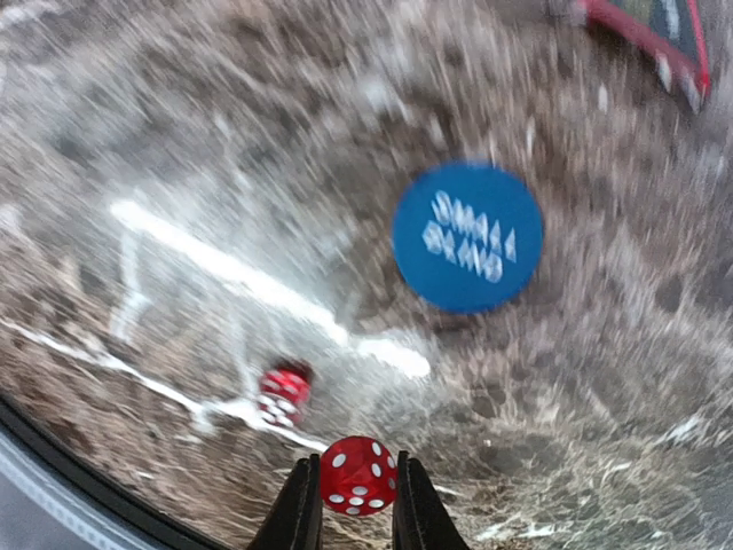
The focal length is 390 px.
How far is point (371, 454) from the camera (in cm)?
8.9
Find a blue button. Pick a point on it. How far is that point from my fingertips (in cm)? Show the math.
Where the fingertips would meet: at (357, 475), depth ≈ 9.4 cm
Blue button: at (466, 232), depth ≈ 12.0 cm
Forward = object depth − fingertip depth = 12.0 − 9.4 = 2.6 cm
Right of the fingertips ≈ 3.5 cm
Down from the fingertips ≈ -6.6 cm
Straight-line distance = √(forward² + right² + down²) = √(2.6² + 3.5² + (-6.6)²) = 7.9 cm
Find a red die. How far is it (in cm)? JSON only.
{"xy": [357, 464], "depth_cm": 8.5}
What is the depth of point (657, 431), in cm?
13.7
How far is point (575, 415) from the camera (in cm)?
13.8
